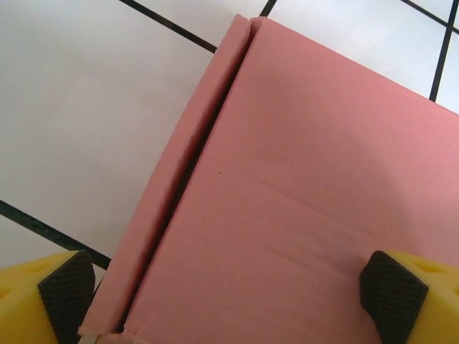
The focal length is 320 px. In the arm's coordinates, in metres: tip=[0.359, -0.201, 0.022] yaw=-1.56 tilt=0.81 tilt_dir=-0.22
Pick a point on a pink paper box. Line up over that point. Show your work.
Pink paper box: pixel (325, 165)
Going straight down, the gripper lands at: (229, 267)
Offset right in the image ≈ 0.024 m
Offset up in the image ≈ 0.028 m
Image right, in the arm's axes = (cos(yaw), sin(yaw)) = (cos(-1.56), sin(-1.56)) = (0.011, -1.000)
Image up, in the arm's axes = (-sin(yaw), cos(yaw)) = (1.000, 0.011)
Move = offset right * image right + offset up * image up = 0.024 * (0.011, -1.000) + 0.028 * (1.000, 0.011) = (0.028, -0.024) m
Target = tip + move = (0.359, -0.201) + (0.028, -0.024) = (0.387, -0.225) m
Length of the move = sqrt(0.028^2 + (-0.024)^2) = 0.037 m
Lined up already (within 0.02 m)? 0.037 >= 0.02, so no
